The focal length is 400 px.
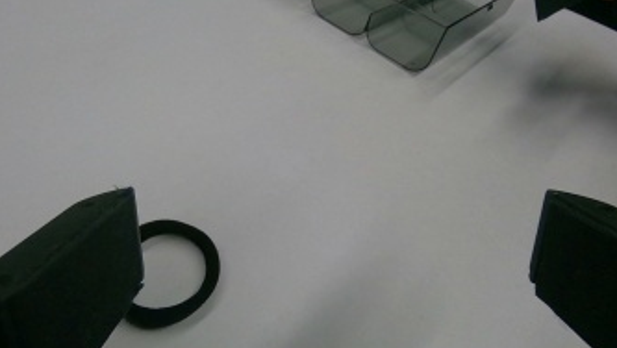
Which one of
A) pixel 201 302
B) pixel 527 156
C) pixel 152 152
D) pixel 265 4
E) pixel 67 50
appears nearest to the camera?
pixel 201 302

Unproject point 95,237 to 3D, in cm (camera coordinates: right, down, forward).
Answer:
(-3.7, 1.1, 7.0)

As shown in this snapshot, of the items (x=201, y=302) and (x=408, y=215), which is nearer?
(x=201, y=302)

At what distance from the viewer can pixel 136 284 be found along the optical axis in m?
0.083

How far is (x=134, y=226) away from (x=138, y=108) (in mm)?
175

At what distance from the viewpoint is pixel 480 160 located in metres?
0.275

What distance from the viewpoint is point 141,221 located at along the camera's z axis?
0.624 feet

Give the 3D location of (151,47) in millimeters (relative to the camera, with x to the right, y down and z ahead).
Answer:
(-110, -88, 277)

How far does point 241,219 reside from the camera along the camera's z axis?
203mm

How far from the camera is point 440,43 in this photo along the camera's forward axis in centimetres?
29.9

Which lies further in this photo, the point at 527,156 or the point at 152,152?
the point at 527,156

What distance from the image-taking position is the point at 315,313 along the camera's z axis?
7.07 inches

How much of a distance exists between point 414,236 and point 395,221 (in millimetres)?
13

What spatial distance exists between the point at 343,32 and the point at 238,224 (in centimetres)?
21.8

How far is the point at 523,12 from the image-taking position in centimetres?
46.5

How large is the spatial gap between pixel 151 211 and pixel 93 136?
60mm

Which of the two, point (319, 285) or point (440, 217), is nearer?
point (319, 285)

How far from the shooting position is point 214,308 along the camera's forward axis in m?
0.171

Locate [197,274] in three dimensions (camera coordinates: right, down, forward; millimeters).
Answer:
(-50, 45, 179)

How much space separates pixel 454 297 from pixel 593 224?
138mm

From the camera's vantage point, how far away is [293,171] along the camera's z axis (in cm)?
23.2

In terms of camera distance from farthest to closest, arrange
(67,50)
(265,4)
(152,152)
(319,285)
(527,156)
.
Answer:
(265,4) → (527,156) → (67,50) → (152,152) → (319,285)

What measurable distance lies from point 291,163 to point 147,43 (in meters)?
0.140
